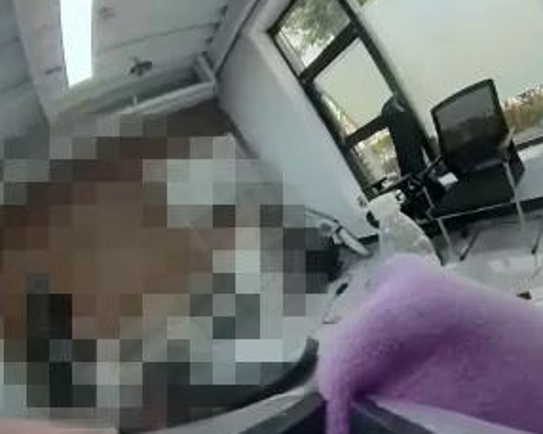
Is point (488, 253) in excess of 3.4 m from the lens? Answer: no
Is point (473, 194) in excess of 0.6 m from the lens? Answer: yes
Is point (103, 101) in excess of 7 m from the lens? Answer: no
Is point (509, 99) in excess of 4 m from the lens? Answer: no
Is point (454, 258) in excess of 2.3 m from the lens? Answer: no
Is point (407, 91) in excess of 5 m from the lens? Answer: no
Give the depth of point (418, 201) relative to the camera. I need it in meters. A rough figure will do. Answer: 1.8 m
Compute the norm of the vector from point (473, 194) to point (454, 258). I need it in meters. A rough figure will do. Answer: 0.5 m
